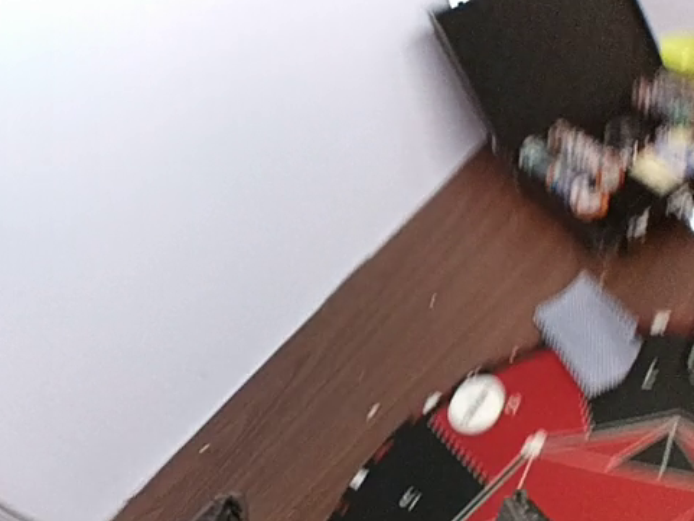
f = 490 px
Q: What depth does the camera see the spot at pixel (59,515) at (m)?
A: 0.486
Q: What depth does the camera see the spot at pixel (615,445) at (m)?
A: 0.306
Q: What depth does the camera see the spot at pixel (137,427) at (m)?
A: 0.526
